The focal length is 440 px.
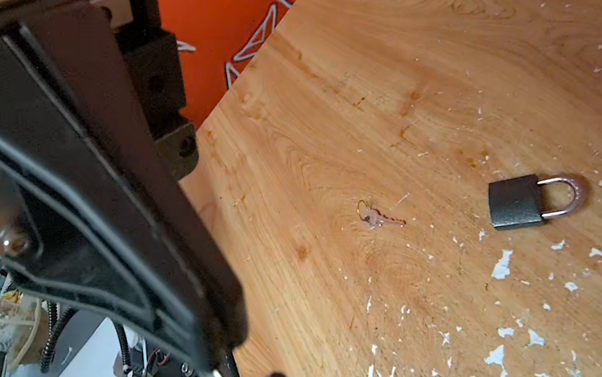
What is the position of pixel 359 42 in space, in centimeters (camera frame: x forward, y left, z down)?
(52.6, -6.3, -16.1)

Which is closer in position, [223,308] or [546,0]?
[223,308]

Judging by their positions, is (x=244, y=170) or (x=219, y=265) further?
(x=244, y=170)

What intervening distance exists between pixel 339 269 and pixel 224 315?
0.347 metres

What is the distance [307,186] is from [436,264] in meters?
0.165

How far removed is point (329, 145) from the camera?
0.484 m

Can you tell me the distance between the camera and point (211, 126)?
26.91 inches

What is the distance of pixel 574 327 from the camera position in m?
0.293

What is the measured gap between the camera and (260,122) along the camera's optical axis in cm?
59.5

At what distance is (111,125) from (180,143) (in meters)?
0.067

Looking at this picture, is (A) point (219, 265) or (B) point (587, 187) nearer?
(A) point (219, 265)

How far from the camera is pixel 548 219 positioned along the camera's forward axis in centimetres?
32.3

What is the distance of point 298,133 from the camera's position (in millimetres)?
530

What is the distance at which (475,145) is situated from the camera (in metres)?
0.377

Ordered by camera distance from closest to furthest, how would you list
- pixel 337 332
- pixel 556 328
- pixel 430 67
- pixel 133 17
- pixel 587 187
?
pixel 133 17 → pixel 556 328 → pixel 587 187 → pixel 337 332 → pixel 430 67

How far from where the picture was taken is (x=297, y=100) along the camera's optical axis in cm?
55.9

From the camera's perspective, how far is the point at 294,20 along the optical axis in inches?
25.41

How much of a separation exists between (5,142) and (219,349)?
5.3cm

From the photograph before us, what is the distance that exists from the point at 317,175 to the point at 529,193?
201 mm

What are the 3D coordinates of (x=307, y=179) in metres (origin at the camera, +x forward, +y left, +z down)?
(0.486, -0.002, -0.011)

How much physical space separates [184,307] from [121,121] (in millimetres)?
37

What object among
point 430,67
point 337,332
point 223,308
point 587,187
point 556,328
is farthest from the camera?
point 430,67

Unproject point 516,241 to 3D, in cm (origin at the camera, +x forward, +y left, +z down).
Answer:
(33.0, -13.6, 3.0)
